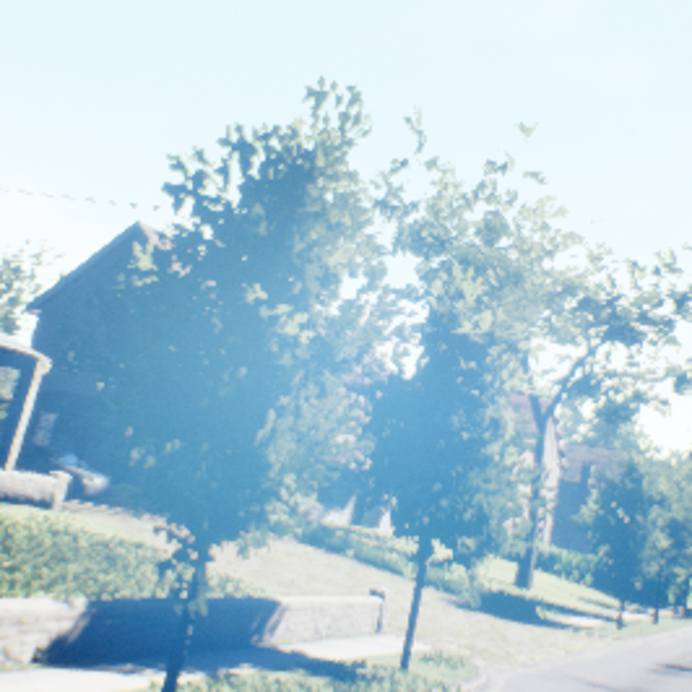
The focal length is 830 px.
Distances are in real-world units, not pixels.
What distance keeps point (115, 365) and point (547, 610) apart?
25522mm

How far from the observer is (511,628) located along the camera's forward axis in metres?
24.4

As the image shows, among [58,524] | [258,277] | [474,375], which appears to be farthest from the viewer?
[58,524]

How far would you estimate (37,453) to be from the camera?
1263 inches

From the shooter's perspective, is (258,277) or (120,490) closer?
(258,277)

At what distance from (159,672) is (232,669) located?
1269mm

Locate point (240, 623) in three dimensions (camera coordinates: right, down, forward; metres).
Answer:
(-1.66, 4.70, 14.78)

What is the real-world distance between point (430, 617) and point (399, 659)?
23.9ft

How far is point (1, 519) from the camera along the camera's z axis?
21646mm

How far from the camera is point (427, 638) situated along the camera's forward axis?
19474 mm

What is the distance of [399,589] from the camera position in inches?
1048

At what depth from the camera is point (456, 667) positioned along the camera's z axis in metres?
15.8

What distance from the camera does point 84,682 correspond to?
10767mm

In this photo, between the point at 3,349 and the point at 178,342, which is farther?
the point at 3,349

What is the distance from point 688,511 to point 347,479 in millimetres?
18178

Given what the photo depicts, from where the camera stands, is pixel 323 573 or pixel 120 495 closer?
pixel 323 573

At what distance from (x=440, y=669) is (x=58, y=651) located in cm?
701

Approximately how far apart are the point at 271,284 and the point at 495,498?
265 inches

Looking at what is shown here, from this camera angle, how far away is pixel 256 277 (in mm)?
10661

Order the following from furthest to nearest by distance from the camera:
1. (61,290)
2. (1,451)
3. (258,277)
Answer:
1. (61,290)
2. (1,451)
3. (258,277)

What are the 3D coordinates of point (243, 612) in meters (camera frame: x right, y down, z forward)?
(-1.62, 4.54, 14.81)

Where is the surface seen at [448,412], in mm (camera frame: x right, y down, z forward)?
(1901, 1157, 14533)

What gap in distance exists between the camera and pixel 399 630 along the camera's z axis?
65.3 feet
